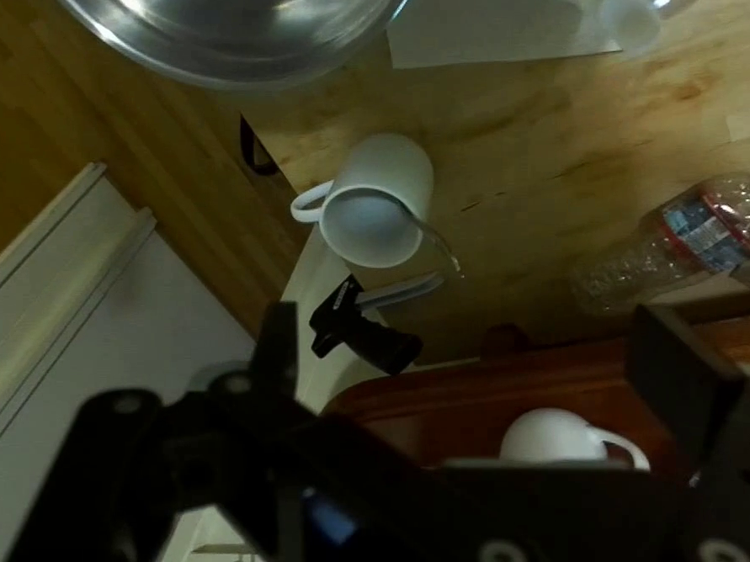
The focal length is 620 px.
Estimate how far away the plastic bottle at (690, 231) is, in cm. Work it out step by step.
Actual span ≈ 7.1 cm
Opposite edges: (672, 198), (714, 275)
Apparent span = √((714 − 672)² + (275 − 198)²) = 88 px
Depth = focal length × actual span ÷ apparent span = 620 × 7.1 ÷ 88 = 50.0 cm
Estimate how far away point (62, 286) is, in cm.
166.8
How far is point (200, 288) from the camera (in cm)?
208.1
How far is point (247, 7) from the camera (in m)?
0.417
